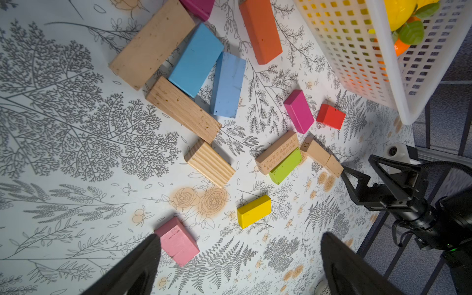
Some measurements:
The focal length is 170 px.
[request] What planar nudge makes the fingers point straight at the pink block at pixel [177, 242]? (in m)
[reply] left: 0.074; down: 0.100
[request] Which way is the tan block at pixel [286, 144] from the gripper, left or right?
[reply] right
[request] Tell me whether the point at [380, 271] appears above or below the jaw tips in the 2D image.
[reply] Below
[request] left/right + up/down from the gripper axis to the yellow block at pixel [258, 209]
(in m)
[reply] right: 0.031; down: 0.112
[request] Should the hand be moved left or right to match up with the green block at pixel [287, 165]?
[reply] right
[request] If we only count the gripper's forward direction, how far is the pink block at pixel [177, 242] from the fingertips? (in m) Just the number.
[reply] 0.068
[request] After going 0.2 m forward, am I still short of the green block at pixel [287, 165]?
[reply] Nope
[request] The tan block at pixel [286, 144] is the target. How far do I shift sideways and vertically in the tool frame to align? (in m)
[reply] right: 0.072; down: 0.023
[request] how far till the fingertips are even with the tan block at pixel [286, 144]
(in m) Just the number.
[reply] 0.162
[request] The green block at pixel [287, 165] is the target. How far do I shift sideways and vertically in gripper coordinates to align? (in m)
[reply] right: 0.079; down: 0.056
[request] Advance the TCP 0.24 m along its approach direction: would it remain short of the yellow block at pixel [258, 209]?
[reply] Nope
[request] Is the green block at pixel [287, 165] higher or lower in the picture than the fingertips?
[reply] Higher
